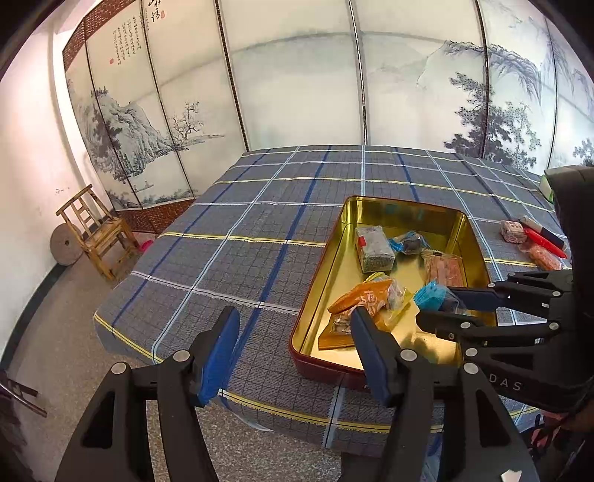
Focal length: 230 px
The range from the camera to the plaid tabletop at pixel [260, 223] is 37.6 centimeters.
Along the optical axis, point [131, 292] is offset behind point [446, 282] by 8.6 centimeters.
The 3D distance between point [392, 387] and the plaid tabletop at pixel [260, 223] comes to 34.0 centimeters.
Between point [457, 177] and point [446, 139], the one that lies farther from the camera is point [446, 139].
